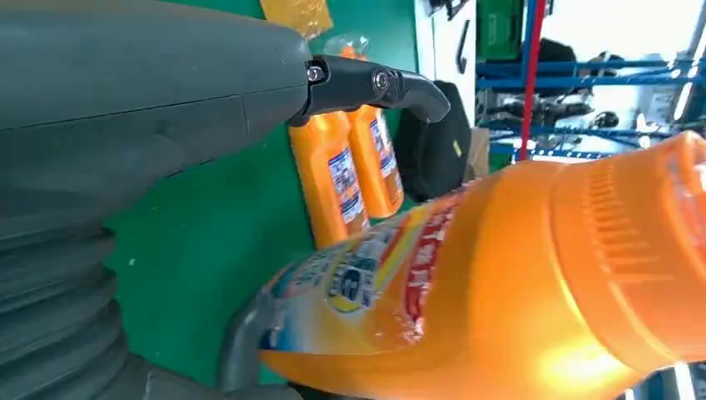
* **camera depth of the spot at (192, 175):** 0.344 m.
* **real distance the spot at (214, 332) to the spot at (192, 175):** 0.170 m.
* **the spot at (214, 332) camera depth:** 0.384 m.
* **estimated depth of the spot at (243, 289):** 0.414 m.
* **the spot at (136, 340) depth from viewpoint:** 0.310 m.
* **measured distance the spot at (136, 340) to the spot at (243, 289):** 0.123 m.
